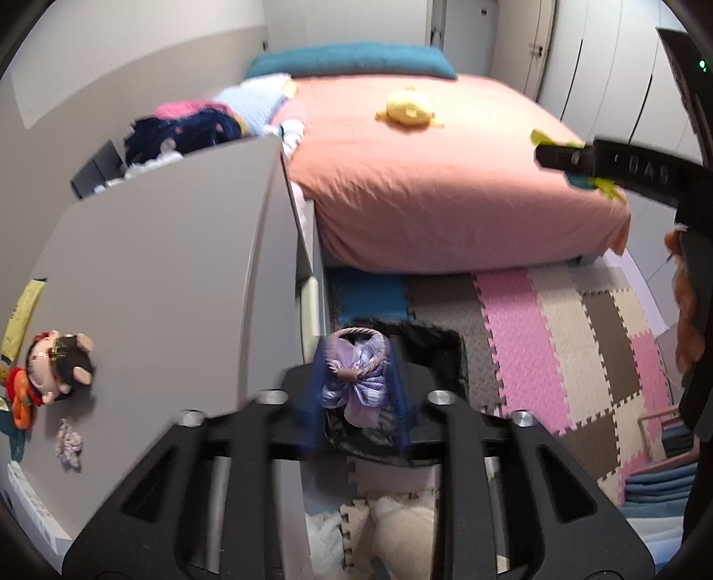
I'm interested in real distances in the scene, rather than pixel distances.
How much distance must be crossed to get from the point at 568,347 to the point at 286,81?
1905 mm

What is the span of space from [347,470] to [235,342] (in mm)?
763

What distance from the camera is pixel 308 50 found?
4.516 feet

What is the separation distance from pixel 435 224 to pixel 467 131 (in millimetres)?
477

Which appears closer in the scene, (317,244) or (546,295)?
(317,244)

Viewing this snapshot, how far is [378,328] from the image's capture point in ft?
2.44

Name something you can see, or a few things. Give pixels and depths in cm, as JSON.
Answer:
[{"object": "desk", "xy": [178, 267], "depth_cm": 19.8}, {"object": "black bin", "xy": [436, 352], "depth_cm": 77.3}]

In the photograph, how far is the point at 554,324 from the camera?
94.6 cm

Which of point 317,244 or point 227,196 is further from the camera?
point 317,244

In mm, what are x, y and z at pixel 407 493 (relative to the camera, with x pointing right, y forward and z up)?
(150, 661, -641)

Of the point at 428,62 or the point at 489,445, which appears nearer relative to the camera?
the point at 489,445

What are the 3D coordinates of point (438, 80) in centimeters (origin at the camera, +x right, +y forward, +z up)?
(52.3, 140.2, 134.6)

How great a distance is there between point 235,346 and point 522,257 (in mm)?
1155

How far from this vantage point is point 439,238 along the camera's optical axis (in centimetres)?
88.9

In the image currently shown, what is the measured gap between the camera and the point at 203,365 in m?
0.15

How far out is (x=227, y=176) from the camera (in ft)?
0.88

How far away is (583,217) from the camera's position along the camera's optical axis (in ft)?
2.74

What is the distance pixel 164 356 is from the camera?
154 millimetres
